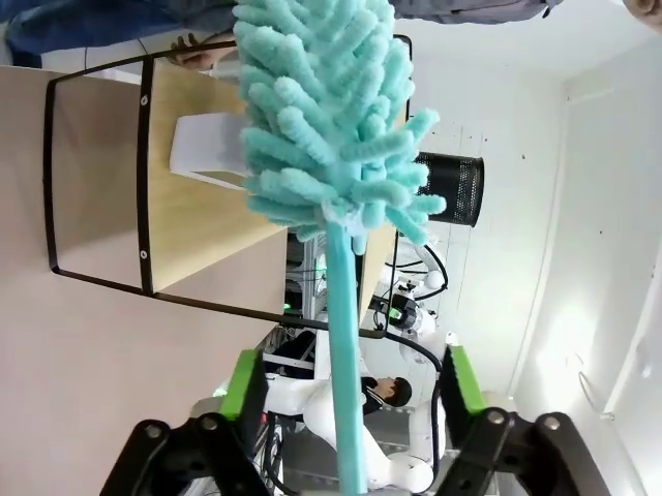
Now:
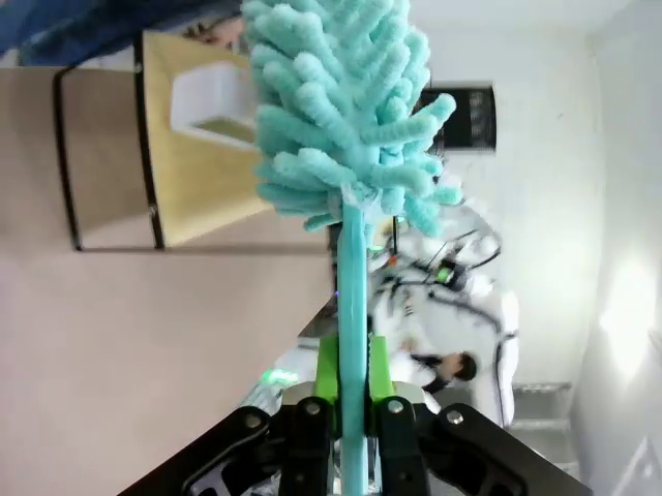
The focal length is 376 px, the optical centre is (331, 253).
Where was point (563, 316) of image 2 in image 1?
[499, 350]
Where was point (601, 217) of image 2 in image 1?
[547, 259]
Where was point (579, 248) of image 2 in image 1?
[522, 287]
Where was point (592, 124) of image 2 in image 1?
[551, 170]
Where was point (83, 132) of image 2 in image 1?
[69, 145]
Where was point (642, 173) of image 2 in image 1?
[595, 223]
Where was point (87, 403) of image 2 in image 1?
[52, 421]
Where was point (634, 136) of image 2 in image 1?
[592, 188]
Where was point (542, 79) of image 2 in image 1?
[509, 120]
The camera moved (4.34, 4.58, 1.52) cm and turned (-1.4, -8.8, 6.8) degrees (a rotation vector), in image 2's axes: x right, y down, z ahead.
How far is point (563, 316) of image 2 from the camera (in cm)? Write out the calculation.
In image 1: (499, 350)
Lens distortion: too large to triangulate
Depth by eye ≈ 324.8 cm
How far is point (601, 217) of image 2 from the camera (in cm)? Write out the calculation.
In image 1: (547, 259)
Lens distortion: too large to triangulate
Depth by eye ≈ 285.9 cm
